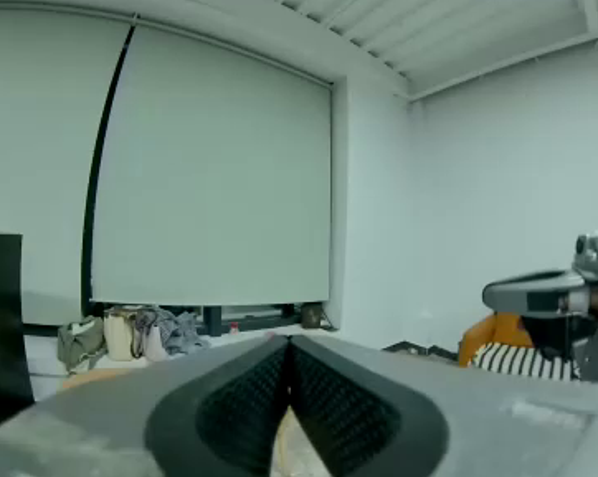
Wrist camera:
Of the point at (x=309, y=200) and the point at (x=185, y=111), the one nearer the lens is the point at (x=185, y=111).
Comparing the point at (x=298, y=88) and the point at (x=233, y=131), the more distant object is the point at (x=298, y=88).
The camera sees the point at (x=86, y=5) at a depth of 86 centimeters.
